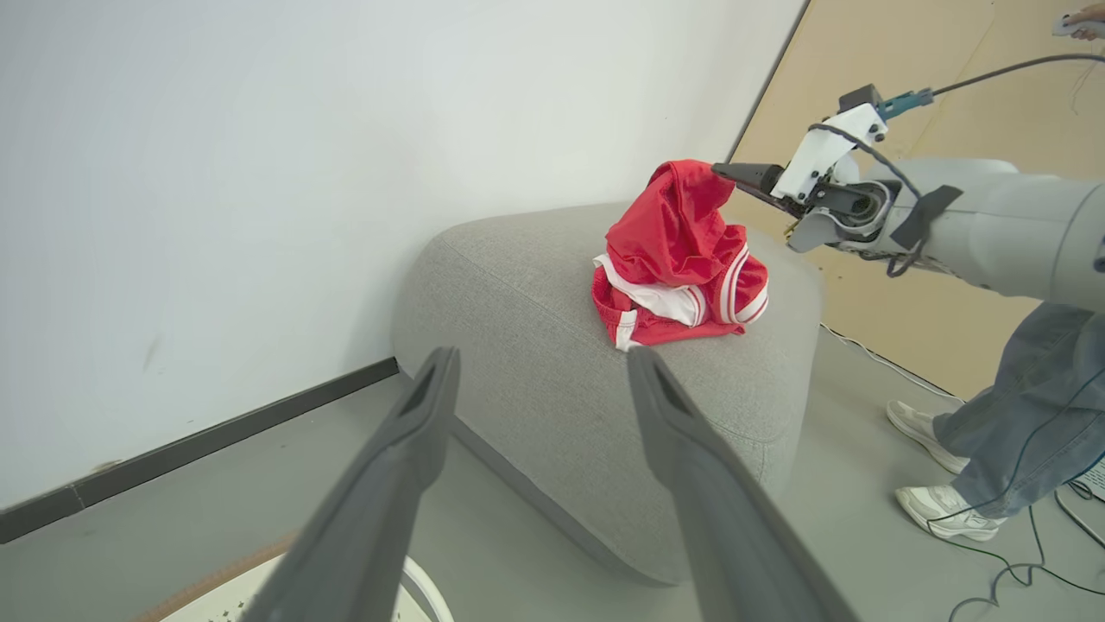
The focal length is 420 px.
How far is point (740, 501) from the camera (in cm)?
6.8
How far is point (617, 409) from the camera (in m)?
0.451
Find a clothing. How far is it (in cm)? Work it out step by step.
Pixel: (680, 277)
Opposite edges: (662, 165), (687, 337)
Apparent size = sqrt((687 - 662)**2 + (337 - 165)**2) = 174 px
Physical size ~ 19.4 cm
Depth = focal length * physical size / apparent size = 420 * 19.4 / 174 = 46.8 cm
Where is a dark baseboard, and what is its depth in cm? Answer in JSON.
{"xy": [186, 447], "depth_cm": 50.3}
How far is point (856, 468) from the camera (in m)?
0.934
